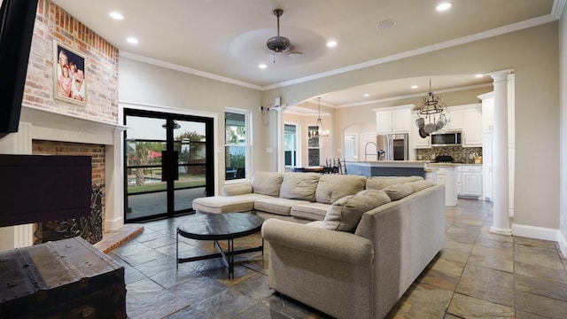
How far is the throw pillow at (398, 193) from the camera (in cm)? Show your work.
Opposite edges: (387, 195), (412, 186)
True span: about 22.5 cm
Apparent span = sqrt((412 - 387)^2 + (195 - 186)^2) = 27 px
Focal length: about 270 px
Distance from the camera = focal length * true span / apparent span = 270 * 22.5 / 27 = 225.0 cm
